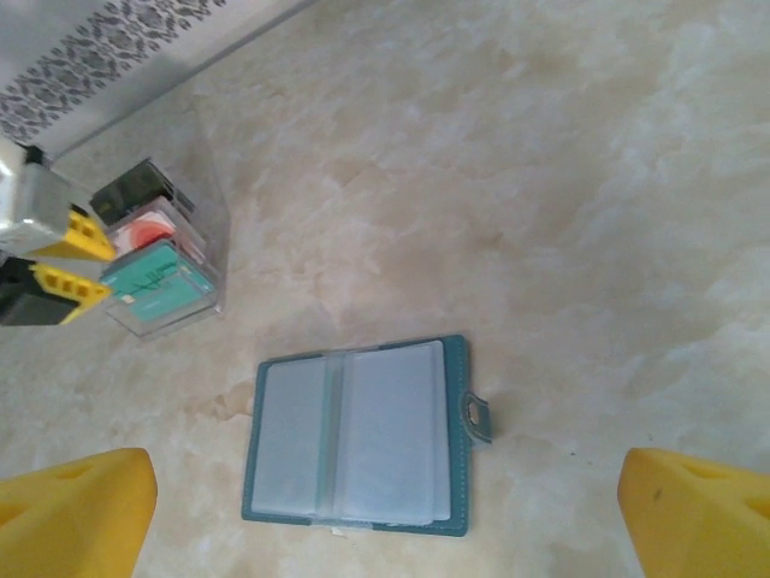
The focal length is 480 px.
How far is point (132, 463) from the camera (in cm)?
8.7
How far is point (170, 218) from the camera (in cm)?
38.3
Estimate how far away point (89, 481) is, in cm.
7.6
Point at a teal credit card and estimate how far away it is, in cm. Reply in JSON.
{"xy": [153, 279], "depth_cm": 39.9}
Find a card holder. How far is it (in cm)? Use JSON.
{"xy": [359, 444], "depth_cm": 27.3}
